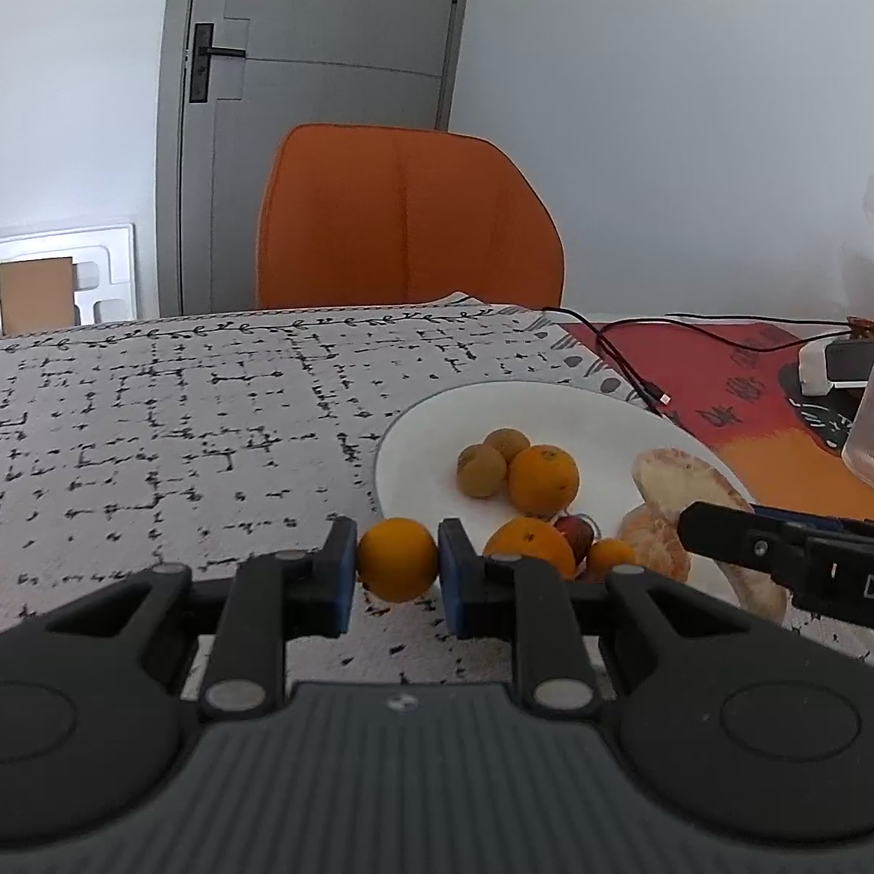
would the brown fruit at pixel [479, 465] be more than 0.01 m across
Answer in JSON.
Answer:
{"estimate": true}
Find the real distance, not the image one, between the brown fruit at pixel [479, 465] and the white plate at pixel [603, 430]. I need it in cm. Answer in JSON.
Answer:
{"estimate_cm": 9}
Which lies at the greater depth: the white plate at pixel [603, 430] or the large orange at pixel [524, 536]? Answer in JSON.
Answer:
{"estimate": "white plate"}
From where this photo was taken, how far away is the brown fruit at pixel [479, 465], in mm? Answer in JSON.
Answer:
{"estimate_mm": 282}
